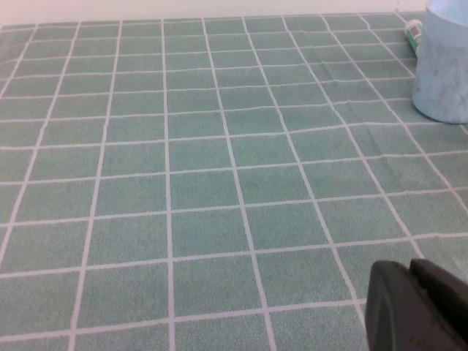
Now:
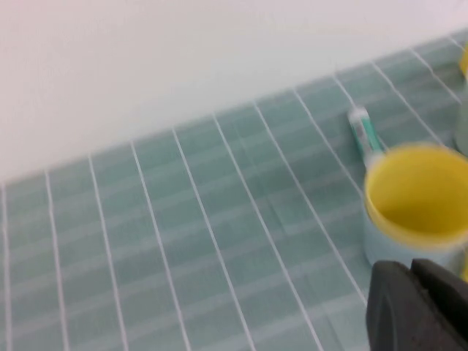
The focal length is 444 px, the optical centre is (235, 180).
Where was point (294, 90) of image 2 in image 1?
[357, 13]
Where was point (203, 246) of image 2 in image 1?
[255, 77]
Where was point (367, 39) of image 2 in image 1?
out of view
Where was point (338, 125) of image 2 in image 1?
[394, 35]
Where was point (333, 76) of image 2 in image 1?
[393, 11]
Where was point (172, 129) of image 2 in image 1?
[242, 17]
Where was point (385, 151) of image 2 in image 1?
hidden
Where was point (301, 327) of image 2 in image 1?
[340, 129]
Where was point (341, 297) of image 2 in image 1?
[382, 119]
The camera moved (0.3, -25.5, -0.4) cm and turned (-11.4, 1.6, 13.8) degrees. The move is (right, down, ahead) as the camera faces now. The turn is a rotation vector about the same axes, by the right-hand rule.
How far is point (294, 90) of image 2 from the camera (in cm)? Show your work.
In image 1: (357, 13)
Lens distortion: small
With the camera's turn undone = (357, 13) rotated by (11.4, -1.6, -13.8) degrees = (297, -122)
Disparity in y = -122 - 90 = -212 px
Pixels from centre = -122 - 180 = -302 px
Depth = (focal length · move down - pixels from centre · move ahead) / disparity = (444 · (-25.5) - (-302) · (-0.4)) / (-212) = (-11322 - 120.8) / (-212) = -11442.8 / (-212) = 54.0 cm
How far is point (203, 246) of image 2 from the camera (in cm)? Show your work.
In image 1: (255, 77)
Lens distortion: small
With the camera's turn undone = (255, 77) rotated by (11.4, -1.6, -13.8) degrees = (206, -22)
Disparity in y = -22 - 246 = -268 px
Pixels from centre = -22 - 180 = -202 px
Depth = (focal length · move down - pixels from centre · move ahead) / disparity = (444 · (-25.5) - (-202) · (-0.4)) / (-268) = (-11322 - 80.8) / (-268) = -11402.8 / (-268) = 42.5 cm
